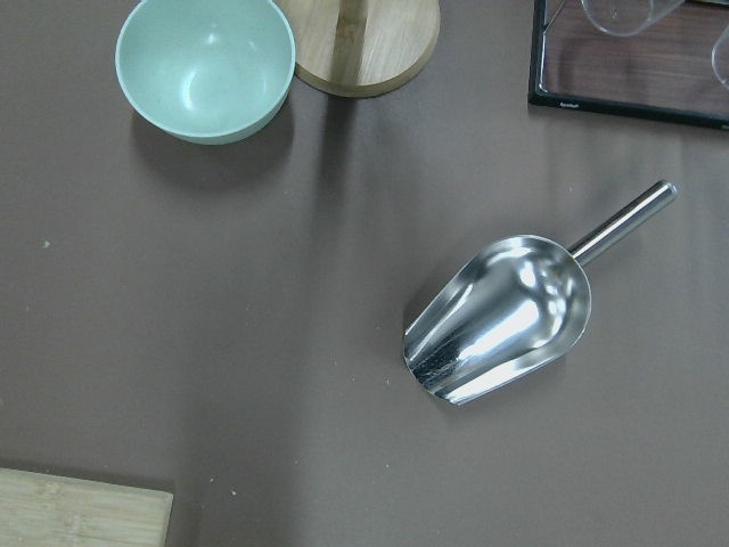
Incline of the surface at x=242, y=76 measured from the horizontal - 14 deg
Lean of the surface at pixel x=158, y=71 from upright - 37 deg
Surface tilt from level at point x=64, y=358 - 0 deg
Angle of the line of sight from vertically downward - 10 deg
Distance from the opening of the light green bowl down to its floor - 4.7 centimeters
